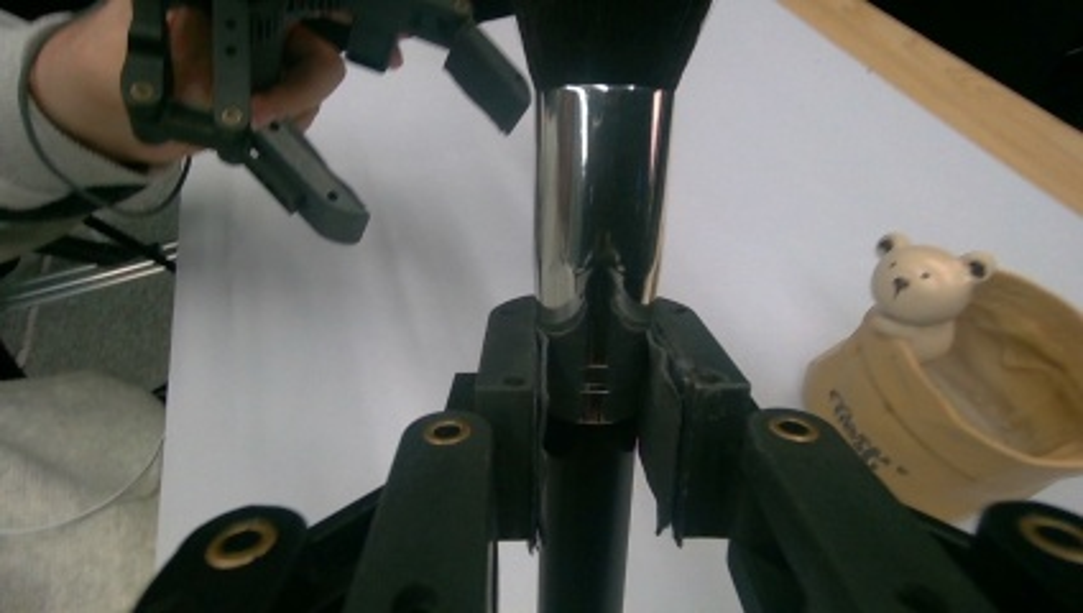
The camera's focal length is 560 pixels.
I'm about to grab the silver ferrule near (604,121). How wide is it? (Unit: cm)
It measures about 1.9 centimetres.
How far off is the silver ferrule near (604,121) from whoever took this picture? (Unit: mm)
About 77 millimetres.
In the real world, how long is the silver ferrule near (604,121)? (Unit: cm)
Best guess, 2.8 centimetres.
